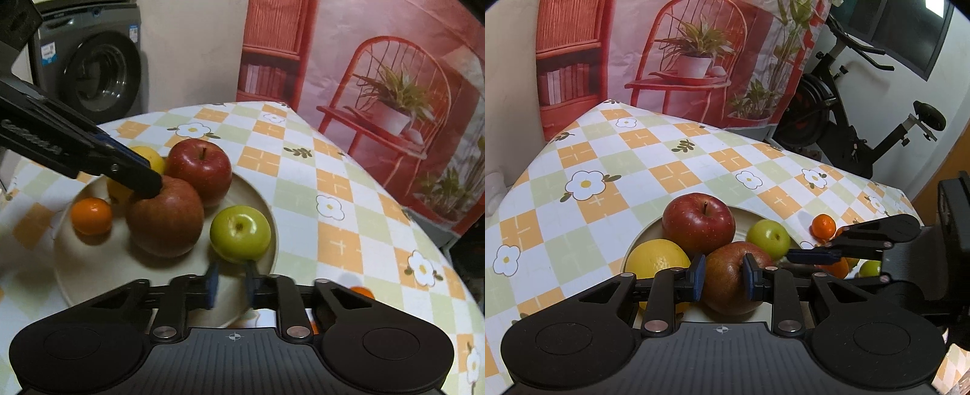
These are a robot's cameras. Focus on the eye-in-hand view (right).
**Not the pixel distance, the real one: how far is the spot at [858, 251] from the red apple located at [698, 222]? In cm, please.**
roughly 15.4 centimetres

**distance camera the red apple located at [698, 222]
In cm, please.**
roughly 18.9 centimetres

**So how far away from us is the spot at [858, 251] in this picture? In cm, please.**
roughly 18.9 centimetres

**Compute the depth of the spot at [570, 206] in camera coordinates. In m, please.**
roughly 0.224 metres

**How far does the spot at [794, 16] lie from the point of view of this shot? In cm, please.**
roughly 74.0 centimetres

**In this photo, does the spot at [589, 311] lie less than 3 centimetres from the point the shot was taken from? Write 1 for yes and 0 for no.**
0

